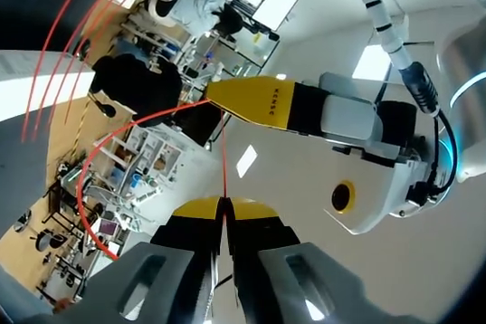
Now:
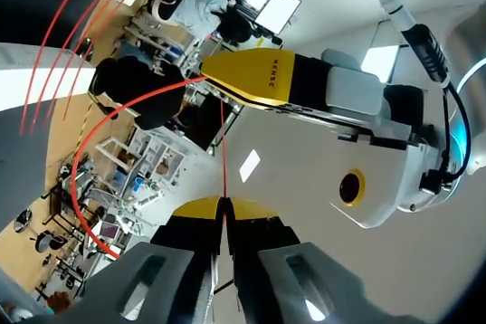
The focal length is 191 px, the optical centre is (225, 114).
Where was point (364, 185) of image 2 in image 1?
[354, 195]
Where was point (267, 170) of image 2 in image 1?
[265, 166]
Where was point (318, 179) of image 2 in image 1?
[314, 175]
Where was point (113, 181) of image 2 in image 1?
[111, 177]
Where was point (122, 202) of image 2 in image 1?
[120, 198]
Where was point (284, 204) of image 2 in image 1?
[282, 199]
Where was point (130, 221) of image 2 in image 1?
[128, 217]
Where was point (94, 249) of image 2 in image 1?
[93, 246]
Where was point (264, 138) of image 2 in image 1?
[261, 135]
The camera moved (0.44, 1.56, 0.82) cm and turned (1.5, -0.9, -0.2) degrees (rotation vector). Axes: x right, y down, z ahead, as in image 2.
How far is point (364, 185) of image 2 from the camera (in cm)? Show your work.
Match in image 1: (354, 195)
Lens distortion: too large to triangulate
Depth: about 10.0 cm
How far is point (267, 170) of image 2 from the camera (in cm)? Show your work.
Match in image 1: (265, 166)
Lens distortion: small
With the camera's turn undone = (265, 166) rotated by (-1.5, 0.9, 0.2) degrees = (268, 172)
Parallax in y = 172 - 170 = 2 px, too small to triangulate
Depth: about 306.5 cm
